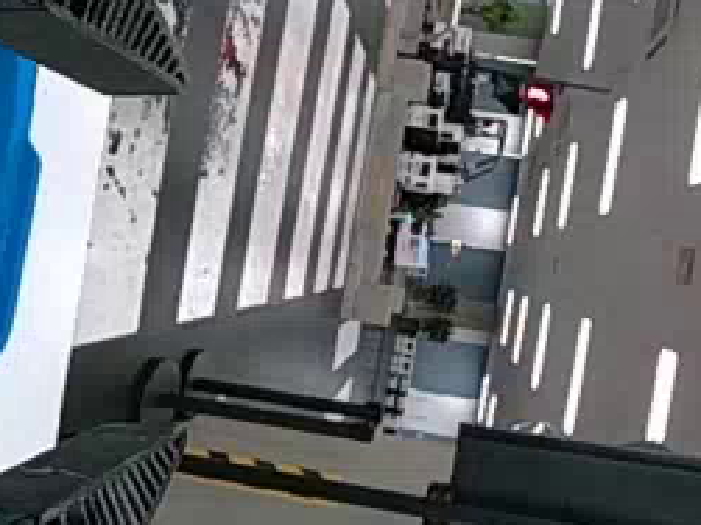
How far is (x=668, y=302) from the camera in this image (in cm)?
414.4

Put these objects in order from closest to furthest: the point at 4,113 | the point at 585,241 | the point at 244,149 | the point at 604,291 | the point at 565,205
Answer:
the point at 4,113 < the point at 244,149 < the point at 604,291 < the point at 585,241 < the point at 565,205

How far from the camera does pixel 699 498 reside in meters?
1.479

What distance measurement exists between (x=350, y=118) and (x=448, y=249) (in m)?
7.780

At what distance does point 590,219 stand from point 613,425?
9.152 ft

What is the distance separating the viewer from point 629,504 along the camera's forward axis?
1485mm

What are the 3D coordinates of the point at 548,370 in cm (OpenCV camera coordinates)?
(247.9, 134.3, 734.8)

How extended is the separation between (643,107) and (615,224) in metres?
1.148

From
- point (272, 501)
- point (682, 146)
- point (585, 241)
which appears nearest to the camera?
point (272, 501)

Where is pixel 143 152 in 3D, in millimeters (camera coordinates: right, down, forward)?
(-676, -366, 2062)

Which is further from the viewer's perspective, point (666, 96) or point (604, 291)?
point (604, 291)

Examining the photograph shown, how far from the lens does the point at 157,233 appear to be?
7.434 feet

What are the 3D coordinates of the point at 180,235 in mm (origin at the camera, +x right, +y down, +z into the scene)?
(-660, -105, 2437)

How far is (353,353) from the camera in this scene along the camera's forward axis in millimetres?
7965

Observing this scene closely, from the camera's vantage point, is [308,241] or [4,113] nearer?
[4,113]

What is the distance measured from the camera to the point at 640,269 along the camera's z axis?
483.5 centimetres

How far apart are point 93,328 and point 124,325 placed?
0.617 ft

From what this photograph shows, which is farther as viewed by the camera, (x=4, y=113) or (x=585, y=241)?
(x=585, y=241)

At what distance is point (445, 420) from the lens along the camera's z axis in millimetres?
12519

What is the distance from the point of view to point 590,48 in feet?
26.059

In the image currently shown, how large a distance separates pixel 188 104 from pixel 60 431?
120.5cm

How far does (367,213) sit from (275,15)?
12.984 ft

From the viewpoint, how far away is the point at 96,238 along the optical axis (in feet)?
6.208
